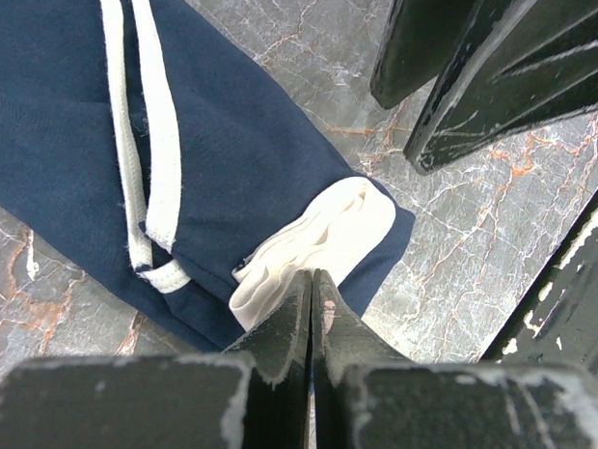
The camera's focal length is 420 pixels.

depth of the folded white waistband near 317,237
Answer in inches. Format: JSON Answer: {"value_in": 5.8}
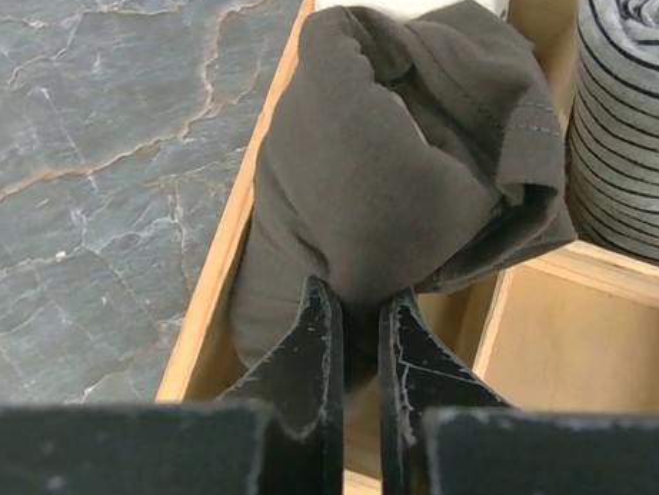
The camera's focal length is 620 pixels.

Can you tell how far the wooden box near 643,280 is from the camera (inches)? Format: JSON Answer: {"value_in": 6.9}
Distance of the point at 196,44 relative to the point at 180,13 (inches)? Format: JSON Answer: {"value_in": 0.5}
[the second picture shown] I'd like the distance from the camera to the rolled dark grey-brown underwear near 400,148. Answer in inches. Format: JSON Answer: {"value_in": 4.8}
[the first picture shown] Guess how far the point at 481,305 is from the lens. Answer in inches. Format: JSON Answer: {"value_in": 7.2}
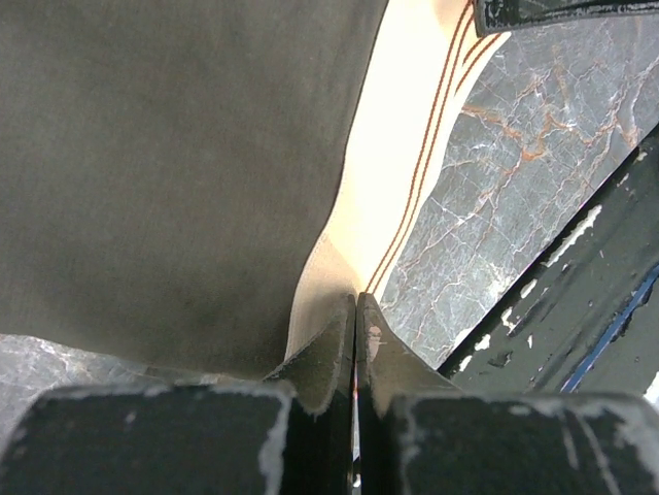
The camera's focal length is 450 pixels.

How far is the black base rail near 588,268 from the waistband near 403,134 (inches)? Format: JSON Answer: {"value_in": 5.0}
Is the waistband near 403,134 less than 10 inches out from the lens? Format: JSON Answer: {"value": true}
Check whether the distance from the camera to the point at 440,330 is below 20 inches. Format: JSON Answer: {"value": true}
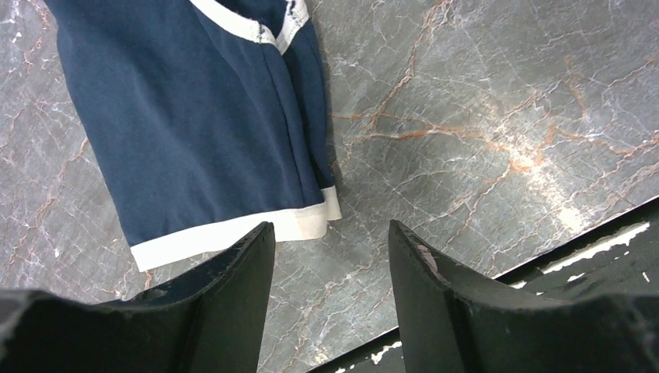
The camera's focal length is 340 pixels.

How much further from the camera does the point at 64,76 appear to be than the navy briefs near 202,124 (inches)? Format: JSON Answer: {"value_in": 1.5}
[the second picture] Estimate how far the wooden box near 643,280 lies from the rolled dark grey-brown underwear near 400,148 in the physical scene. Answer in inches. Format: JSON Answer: {"value_in": 3.9}
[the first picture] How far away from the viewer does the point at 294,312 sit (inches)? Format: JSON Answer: {"value_in": 4.1}
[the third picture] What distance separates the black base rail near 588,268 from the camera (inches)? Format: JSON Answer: {"value_in": 8.3}
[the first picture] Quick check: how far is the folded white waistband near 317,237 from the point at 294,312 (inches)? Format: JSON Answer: {"value_in": 1.9}
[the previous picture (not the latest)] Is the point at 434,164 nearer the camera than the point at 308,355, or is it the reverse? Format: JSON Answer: {"value": "point at 308,355"}
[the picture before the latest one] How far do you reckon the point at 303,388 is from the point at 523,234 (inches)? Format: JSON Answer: {"value_in": 5.9}
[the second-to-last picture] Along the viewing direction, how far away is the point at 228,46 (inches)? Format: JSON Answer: {"value_in": 5.0}
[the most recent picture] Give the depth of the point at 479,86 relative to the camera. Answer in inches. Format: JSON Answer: {"value_in": 6.0}
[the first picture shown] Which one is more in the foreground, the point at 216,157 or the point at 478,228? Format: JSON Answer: {"value": "point at 216,157"}
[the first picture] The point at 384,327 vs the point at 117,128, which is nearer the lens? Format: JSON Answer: {"value": "point at 117,128"}
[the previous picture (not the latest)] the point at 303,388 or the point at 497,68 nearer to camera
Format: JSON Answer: {"value": "point at 303,388"}
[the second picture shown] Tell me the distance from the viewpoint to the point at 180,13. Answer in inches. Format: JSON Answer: {"value_in": 9.0}
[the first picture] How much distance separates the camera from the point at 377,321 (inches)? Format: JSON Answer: {"value_in": 6.6}
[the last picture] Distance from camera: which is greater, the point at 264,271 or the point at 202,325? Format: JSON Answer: {"value": "point at 264,271"}
